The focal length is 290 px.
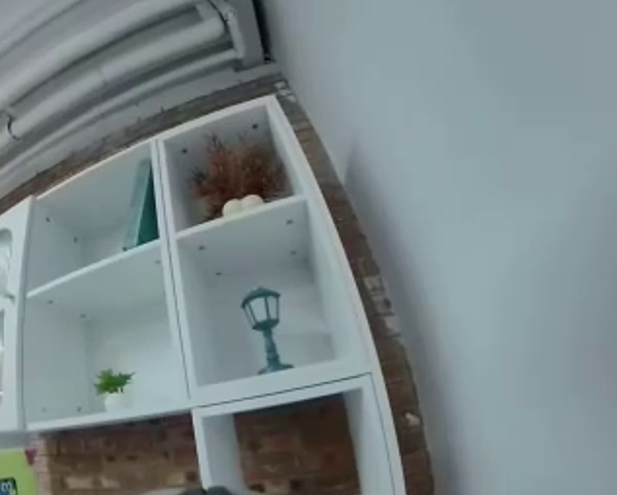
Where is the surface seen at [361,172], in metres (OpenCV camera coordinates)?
(0.145, -0.205, 0.872)

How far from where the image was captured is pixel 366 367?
1.421 ft

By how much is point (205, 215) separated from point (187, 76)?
0.85m

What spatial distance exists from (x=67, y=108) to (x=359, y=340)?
4.695 feet

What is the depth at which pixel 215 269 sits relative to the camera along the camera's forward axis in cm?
69.0

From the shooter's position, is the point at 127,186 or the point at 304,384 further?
the point at 127,186

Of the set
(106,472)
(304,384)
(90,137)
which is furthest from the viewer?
(90,137)

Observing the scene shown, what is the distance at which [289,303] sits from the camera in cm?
72.8

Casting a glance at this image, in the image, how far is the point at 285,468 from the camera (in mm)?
601

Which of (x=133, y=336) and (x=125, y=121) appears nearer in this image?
(x=133, y=336)

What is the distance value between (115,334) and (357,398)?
2.155ft

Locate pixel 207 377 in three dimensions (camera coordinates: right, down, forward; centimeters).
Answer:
(-17.2, 22.7, 46.7)

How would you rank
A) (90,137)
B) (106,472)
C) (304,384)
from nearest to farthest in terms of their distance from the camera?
(304,384) → (106,472) → (90,137)

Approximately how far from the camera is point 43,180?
1.15m

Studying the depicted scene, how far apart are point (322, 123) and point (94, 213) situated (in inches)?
31.80

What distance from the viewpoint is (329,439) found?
2.111 ft

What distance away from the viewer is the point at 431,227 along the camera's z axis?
599 mm

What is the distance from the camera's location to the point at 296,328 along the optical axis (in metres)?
0.70

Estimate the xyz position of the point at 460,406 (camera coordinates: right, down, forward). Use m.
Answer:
(0.319, 0.283, 0.536)

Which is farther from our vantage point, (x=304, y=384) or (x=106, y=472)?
(x=106, y=472)

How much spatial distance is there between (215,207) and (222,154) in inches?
4.77

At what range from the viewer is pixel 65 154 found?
1208 millimetres

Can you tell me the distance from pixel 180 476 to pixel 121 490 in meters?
0.20
